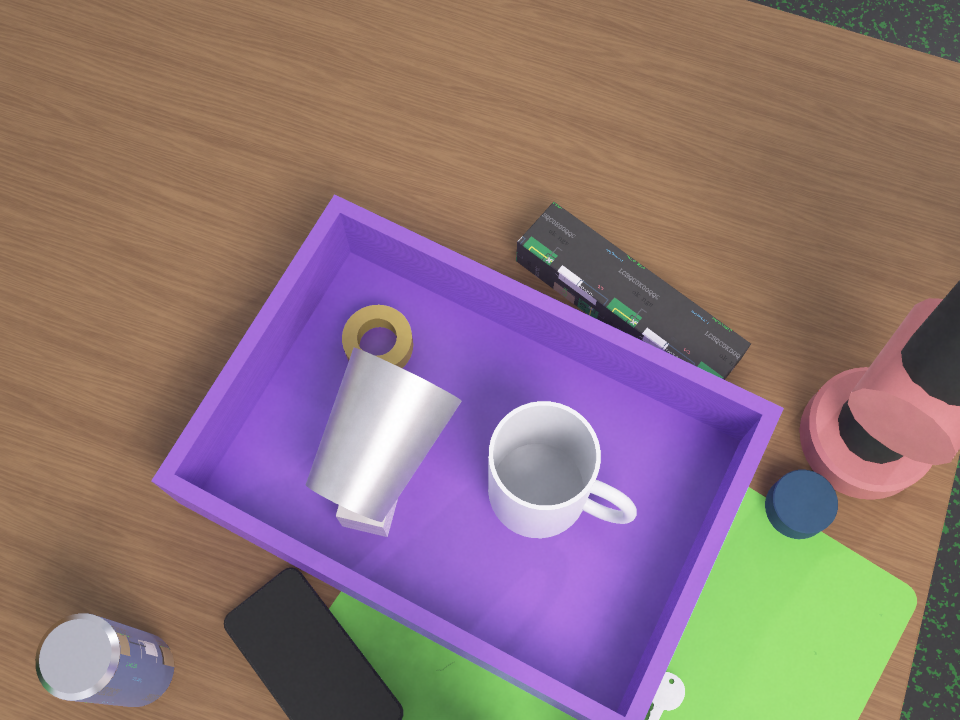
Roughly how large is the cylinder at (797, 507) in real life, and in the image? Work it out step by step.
Actual size: about 5.4 cm
Endpoints: (776, 529), (826, 479)
Apparent size = sqrt((826 - 776)^2 + (529 - 479)^2) = 71 px
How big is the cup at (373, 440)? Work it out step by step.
Actual size: about 10.2 cm
Endpoints: (342, 505), (408, 372)
Apparent size = sqrt((408 - 342)^2 + (505 - 372)^2) = 148 px
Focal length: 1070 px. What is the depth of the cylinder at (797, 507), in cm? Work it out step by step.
Depth = focal length * actual size / apparent size = 1070 * 5.4 / 71 = 81.4 cm
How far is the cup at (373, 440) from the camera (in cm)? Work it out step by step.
Depth = focal length * actual size / apparent size = 1070 * 10.2 / 148 = 73.7 cm
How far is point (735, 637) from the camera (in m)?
0.801
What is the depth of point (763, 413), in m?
0.782
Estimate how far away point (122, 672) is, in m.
0.683
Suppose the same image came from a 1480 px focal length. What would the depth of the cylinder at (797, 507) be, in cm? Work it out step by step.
Depth = focal length * actual size / apparent size = 1480 * 5.4 / 71 = 112.6 cm
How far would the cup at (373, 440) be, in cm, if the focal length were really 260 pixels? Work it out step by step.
Depth = focal length * actual size / apparent size = 260 * 10.2 / 148 = 17.9 cm
